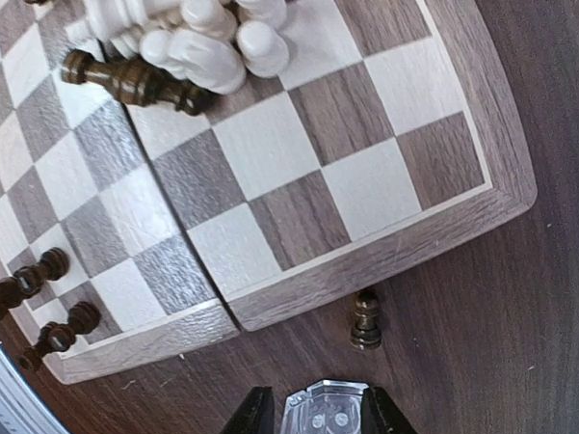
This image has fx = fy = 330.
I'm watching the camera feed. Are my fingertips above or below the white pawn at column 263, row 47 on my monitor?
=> below
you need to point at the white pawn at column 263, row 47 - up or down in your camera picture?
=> up
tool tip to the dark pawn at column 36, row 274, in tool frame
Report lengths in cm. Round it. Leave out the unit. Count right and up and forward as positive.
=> -12, 3, 3
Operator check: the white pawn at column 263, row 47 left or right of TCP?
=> left
